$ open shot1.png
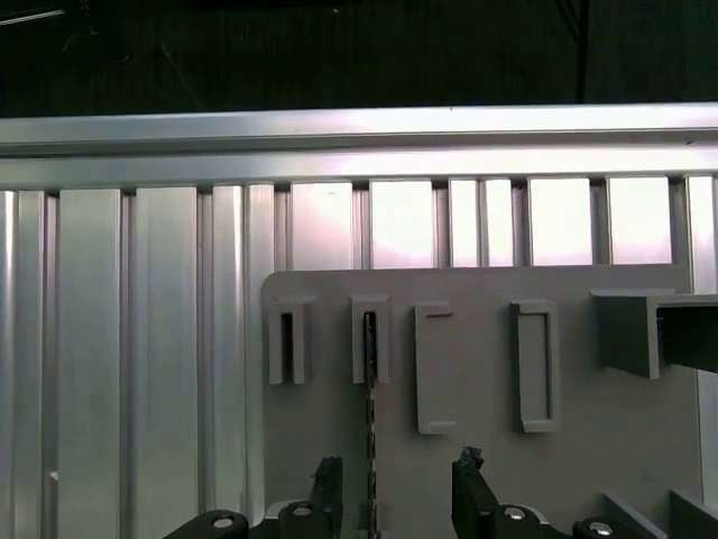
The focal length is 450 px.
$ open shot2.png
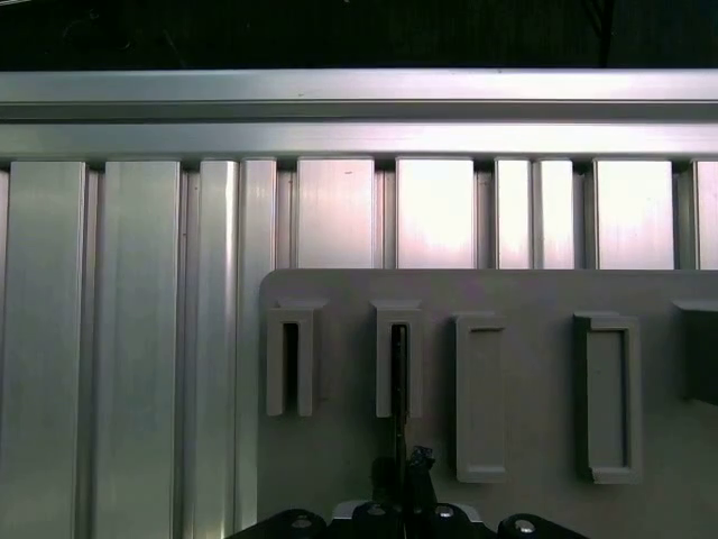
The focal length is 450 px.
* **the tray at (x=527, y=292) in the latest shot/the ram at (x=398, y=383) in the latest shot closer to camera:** ram
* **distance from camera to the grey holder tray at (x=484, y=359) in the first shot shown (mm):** 212
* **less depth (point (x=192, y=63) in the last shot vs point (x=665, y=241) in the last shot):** point (x=665, y=241) in the last shot
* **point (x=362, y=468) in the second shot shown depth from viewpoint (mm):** 167
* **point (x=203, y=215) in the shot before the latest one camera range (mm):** 225
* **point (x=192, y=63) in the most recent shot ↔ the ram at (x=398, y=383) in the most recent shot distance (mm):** 1082
